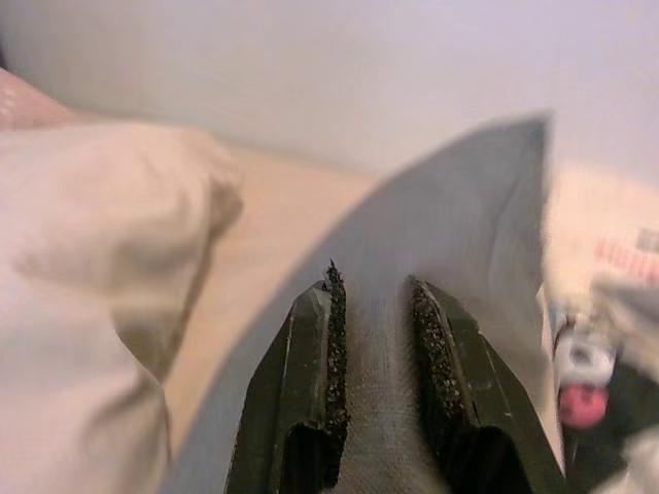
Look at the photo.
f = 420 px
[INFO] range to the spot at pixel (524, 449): 0.065 metres
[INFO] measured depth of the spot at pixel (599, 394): 0.375 metres
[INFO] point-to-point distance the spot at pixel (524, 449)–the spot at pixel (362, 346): 0.041 metres
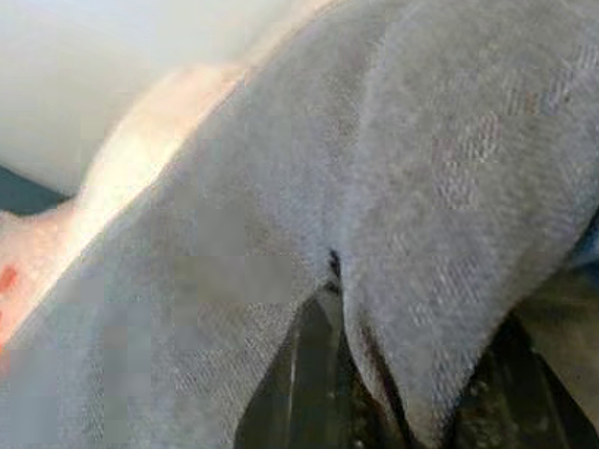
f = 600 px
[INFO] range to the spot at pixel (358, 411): 0.068 metres
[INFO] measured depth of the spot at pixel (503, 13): 0.080 metres
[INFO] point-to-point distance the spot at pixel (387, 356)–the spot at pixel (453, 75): 0.038 metres
